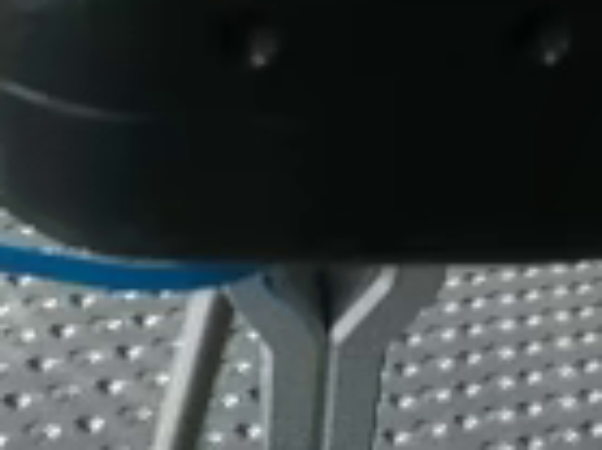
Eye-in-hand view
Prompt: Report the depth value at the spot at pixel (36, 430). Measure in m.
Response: 0.33 m

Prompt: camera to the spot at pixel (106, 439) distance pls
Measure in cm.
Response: 33 cm

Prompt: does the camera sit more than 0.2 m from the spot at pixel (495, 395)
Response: Yes

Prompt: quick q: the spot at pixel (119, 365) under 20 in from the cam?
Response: Yes

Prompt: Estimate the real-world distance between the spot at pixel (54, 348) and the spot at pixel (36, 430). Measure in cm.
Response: 4 cm

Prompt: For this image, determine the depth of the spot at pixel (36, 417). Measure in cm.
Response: 33 cm

